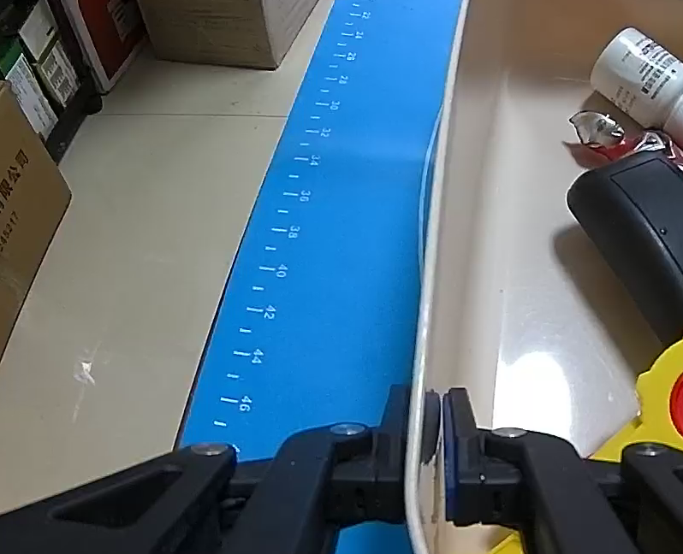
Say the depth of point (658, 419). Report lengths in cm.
16.5 centimeters
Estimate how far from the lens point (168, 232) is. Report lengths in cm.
86.6 centimeters
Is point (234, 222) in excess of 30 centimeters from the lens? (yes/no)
yes
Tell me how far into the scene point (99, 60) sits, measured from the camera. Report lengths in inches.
38.9 inches
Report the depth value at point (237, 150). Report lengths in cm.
93.5 centimeters
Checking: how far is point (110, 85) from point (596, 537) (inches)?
44.4 inches
